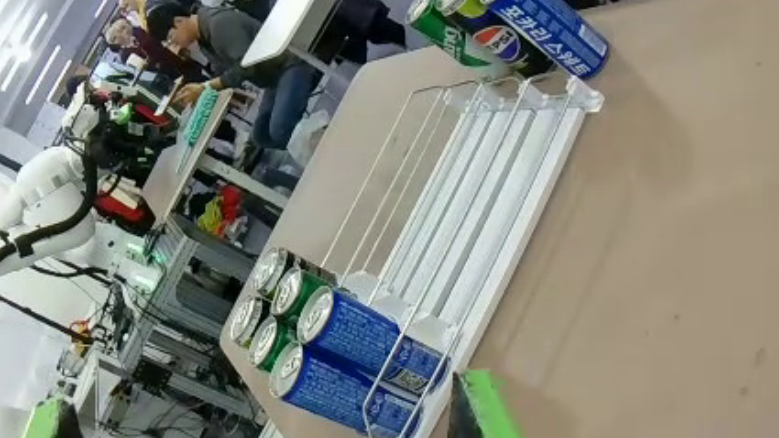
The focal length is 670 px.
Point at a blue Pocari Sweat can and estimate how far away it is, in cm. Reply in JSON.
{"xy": [312, 383], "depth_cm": 53.6}
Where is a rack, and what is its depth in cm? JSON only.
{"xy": [473, 153], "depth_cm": 71.7}
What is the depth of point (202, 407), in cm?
325.3
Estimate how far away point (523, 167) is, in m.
0.624
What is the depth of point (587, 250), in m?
0.504
